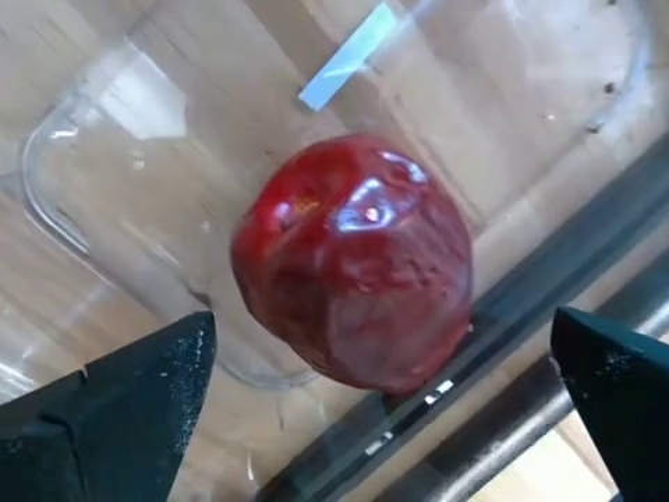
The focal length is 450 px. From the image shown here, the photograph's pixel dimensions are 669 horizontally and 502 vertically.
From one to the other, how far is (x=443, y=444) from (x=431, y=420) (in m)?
0.018

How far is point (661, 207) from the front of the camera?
19.8cm

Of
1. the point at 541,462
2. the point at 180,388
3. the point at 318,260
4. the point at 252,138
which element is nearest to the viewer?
the point at 180,388

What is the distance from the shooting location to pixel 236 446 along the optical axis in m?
0.211

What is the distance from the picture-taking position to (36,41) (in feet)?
0.476

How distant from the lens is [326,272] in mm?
117

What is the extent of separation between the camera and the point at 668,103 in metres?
0.199

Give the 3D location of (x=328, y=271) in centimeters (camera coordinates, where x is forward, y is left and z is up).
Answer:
(11.7, 0.2, -0.5)

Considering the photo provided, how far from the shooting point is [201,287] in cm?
18.2

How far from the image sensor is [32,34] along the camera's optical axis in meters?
0.144

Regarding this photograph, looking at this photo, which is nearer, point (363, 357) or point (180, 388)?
point (180, 388)

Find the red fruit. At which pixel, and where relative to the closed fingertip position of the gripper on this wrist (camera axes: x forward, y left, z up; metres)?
(353, 261), offset (0.008, 0.008, 0.016)

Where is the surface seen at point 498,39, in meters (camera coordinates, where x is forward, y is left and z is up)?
(0.175, -0.064, 0.083)

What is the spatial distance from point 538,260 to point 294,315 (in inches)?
5.32

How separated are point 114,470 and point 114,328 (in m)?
0.124

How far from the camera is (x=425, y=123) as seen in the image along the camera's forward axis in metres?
0.180

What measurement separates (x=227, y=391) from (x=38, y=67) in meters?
0.142

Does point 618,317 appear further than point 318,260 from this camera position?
Yes

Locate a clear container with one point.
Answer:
(112, 181)
